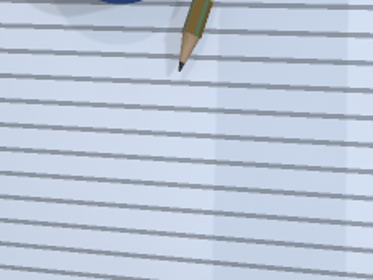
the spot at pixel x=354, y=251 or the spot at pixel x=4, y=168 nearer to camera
The spot at pixel x=354, y=251
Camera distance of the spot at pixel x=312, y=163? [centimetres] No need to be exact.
About 23 centimeters
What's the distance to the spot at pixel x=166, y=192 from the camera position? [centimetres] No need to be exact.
About 25 centimeters
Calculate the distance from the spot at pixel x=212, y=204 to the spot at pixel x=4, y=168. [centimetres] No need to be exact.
About 11 centimeters
